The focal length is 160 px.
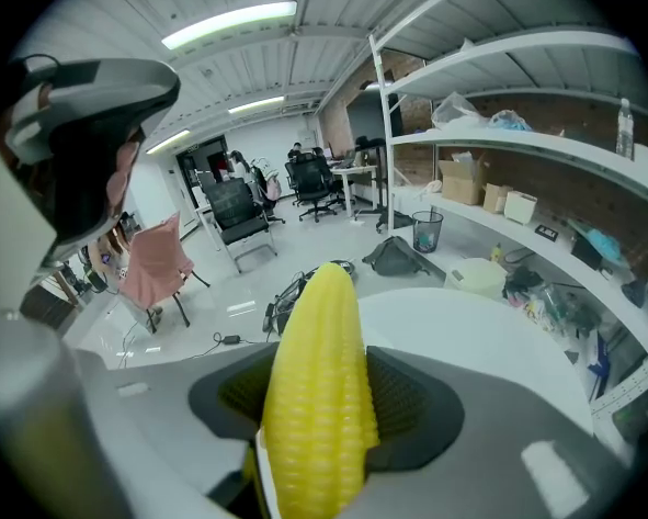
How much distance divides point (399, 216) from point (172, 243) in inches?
94.89

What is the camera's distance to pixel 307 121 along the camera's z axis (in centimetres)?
396.7

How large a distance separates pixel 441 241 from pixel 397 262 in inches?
17.56

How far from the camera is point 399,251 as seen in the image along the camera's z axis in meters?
1.301

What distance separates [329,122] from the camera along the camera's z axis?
11.139 ft

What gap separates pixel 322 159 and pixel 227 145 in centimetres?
334.0

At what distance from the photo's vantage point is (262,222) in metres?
1.641

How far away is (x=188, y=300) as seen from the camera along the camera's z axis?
1411 mm

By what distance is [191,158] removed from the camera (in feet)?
12.101

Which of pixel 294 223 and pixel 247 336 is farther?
pixel 294 223

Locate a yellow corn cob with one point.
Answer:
(316, 393)

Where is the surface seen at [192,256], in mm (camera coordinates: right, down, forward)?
(-2301, -72, 2441)

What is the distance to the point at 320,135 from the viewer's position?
4.232 metres

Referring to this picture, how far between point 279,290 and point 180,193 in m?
5.269

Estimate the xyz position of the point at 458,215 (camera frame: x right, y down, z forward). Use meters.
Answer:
(1.262, -0.421, 1.264)

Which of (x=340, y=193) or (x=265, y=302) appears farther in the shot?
(x=340, y=193)

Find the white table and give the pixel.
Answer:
(467, 338)

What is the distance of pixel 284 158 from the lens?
14.228ft

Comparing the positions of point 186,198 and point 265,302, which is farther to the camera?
point 186,198
